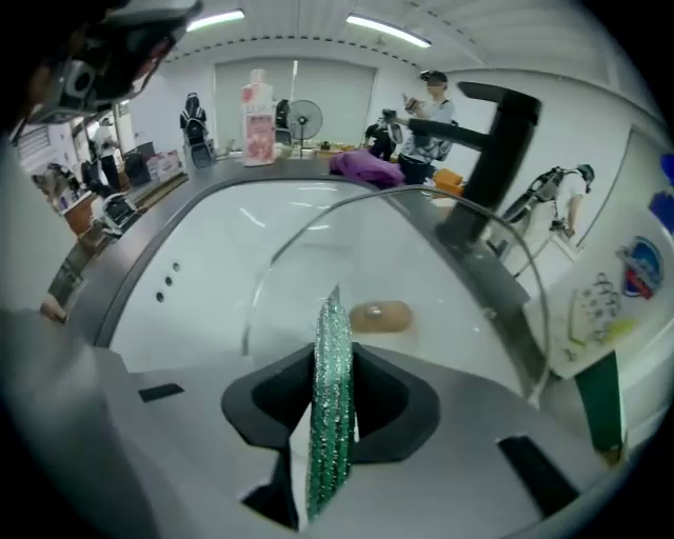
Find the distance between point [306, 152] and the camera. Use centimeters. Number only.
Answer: 326.9
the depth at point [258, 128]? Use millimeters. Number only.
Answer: 260
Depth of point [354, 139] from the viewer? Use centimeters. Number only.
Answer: 341.5
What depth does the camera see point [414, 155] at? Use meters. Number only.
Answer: 1.273
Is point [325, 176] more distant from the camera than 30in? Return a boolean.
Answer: False
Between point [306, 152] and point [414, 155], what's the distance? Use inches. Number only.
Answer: 117.5
